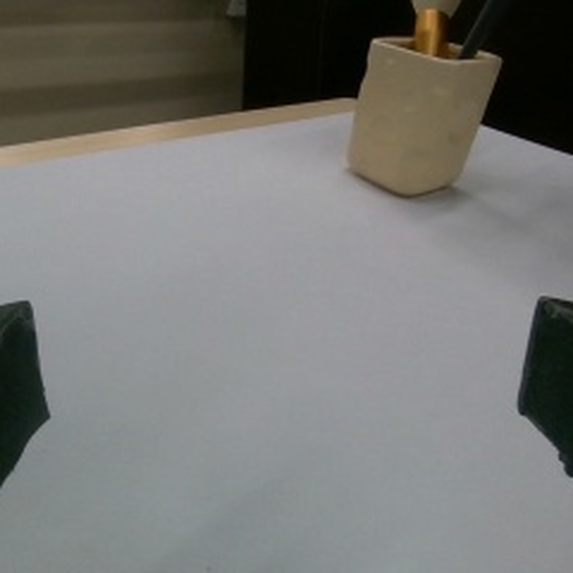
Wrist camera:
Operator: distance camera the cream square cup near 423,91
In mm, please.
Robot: 374 mm
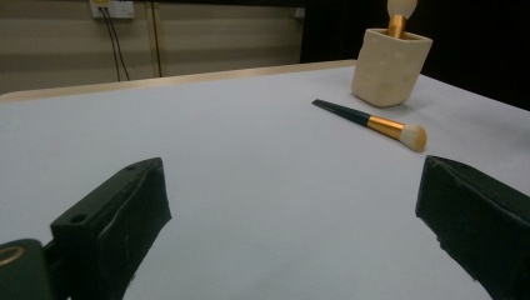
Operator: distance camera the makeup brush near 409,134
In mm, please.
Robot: 341 mm
